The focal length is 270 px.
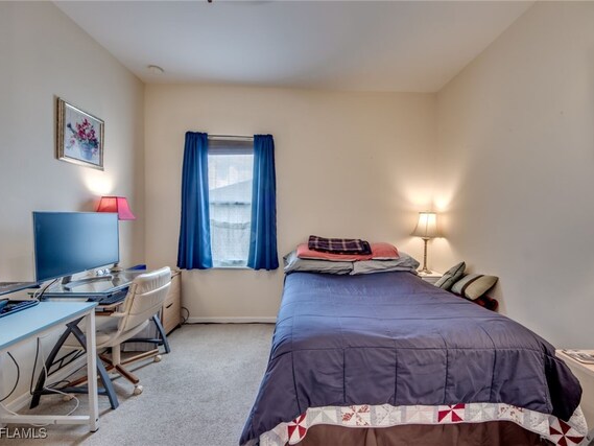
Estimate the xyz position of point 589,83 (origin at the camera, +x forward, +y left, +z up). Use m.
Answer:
(1.55, -1.73, 0.83)

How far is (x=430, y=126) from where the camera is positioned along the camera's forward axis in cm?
331

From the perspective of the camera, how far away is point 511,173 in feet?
7.02

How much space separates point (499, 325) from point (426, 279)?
1627mm

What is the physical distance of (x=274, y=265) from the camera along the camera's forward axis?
322 cm

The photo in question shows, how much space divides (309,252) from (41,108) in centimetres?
238

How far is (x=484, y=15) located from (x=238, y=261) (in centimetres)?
323

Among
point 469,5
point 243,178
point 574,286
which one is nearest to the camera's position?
point 574,286

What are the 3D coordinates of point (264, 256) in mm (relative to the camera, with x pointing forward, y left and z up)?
(3204, 367, -387)

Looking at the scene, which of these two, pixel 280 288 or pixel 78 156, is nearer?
pixel 78 156

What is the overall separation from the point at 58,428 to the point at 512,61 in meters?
4.06

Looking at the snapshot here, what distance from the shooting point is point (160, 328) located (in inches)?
101

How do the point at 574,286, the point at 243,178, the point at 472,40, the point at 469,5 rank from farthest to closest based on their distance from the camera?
the point at 243,178 → the point at 472,40 → the point at 469,5 → the point at 574,286

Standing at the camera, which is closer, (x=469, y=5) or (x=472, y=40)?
(x=469, y=5)

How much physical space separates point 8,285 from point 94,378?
27.3 inches

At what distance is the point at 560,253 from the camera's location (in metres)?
1.72

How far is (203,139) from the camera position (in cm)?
321

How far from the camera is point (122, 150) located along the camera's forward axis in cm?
292

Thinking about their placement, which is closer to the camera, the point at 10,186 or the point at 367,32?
the point at 10,186

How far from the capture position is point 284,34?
233 centimetres

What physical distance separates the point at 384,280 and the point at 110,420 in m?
2.16

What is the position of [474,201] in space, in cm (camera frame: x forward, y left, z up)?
(259, -173, 21)

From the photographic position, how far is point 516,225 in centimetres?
208
